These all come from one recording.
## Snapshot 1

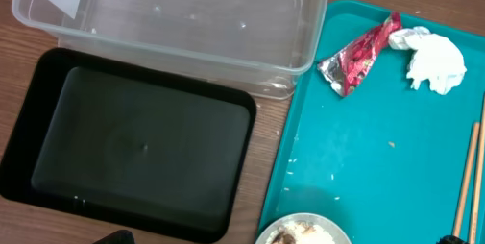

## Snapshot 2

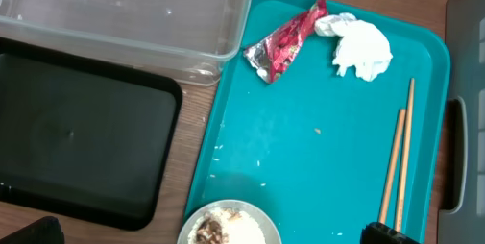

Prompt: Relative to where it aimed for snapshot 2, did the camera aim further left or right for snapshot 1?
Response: Left

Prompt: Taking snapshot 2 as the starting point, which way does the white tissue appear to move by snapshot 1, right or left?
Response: Right

